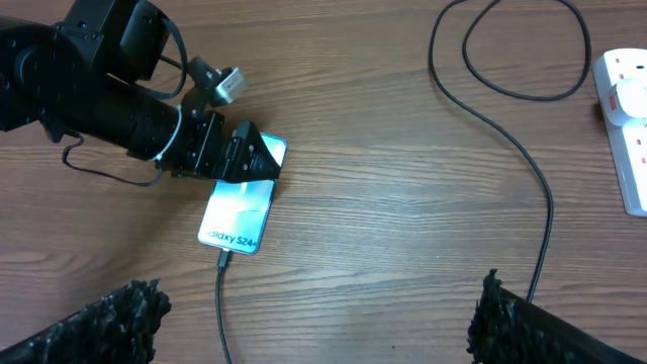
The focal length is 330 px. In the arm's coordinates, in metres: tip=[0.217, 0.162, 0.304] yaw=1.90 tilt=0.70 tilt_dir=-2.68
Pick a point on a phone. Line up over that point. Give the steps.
Phone: pixel (237, 212)
Where the gripper would land: (350, 276)
Offset right in the image ≈ -0.146 m
Offset up in the image ≈ 0.079 m
Image right, in the arm's axes = (cos(yaw), sin(yaw)) = (cos(1.90), sin(1.90)) = (-0.323, 0.946)
Image up, in the arm's axes = (-sin(yaw), cos(yaw)) = (-0.946, -0.323)
Move = offset right × image right + offset up × image up = -0.146 × (-0.323, 0.946) + 0.079 × (-0.946, -0.323) = (-0.028, -0.164) m
Target = tip + move = (0.217, 0.162) + (-0.028, -0.164) = (0.189, -0.002) m
Distance to move = √((-0.028)² + (-0.164)²) = 0.166 m
Already lined up (within 0.02 m)? 0.166 ≥ 0.02, so no
